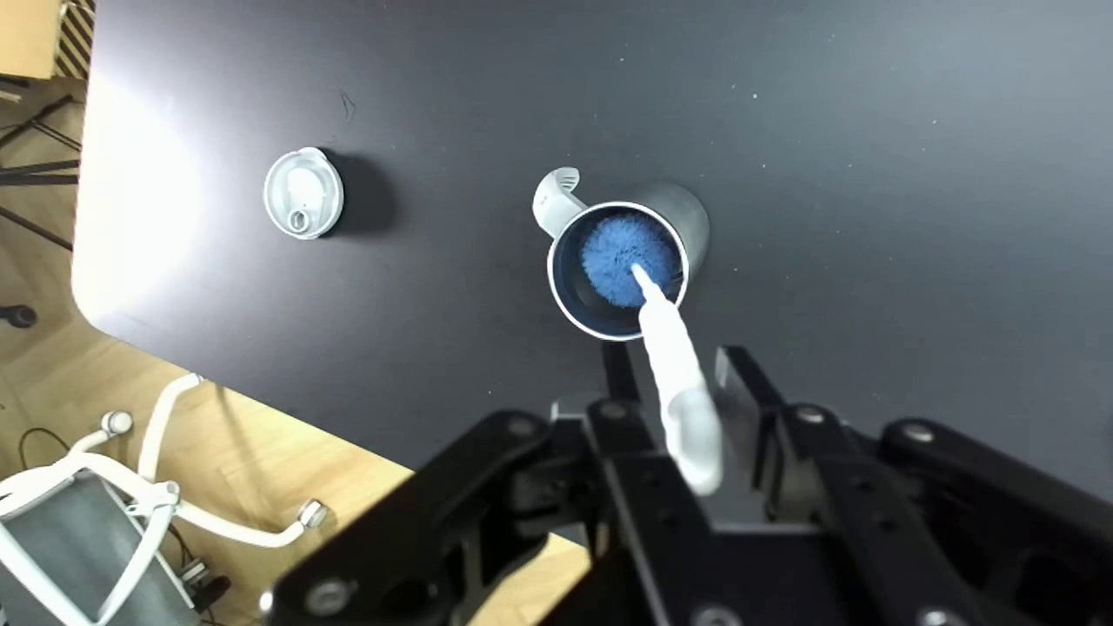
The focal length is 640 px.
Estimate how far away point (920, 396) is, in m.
0.579
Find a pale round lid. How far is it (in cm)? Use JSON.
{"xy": [304, 193], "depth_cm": 66.7}
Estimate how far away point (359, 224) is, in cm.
67.5
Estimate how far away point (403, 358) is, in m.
0.698
